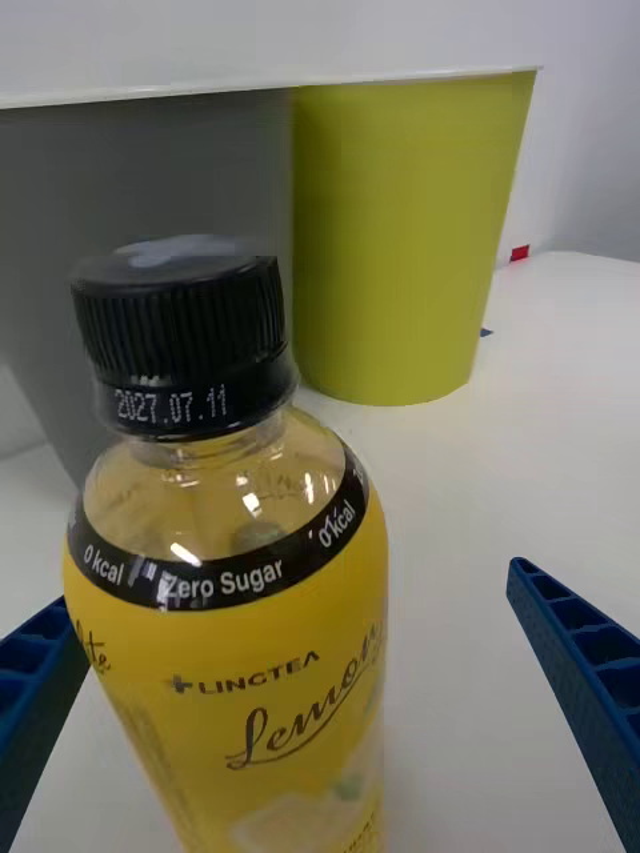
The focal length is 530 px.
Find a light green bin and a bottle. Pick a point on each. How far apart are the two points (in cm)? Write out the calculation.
Light green bin: pixel (407, 227), depth: about 34.0 cm
Bottle: pixel (227, 628), depth: about 7.7 cm
Gap in the image plane: about 17.6 cm
Depth gap = 34.0 - 7.7 = 26.3 cm
Distance = sqrt(gap in the image plane^2 + depth gap^2) = sqrt(17.6^2 + 26.3^2) = 31.6 cm
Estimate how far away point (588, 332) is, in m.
0.52
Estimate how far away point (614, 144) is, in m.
0.72
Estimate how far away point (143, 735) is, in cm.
9.4
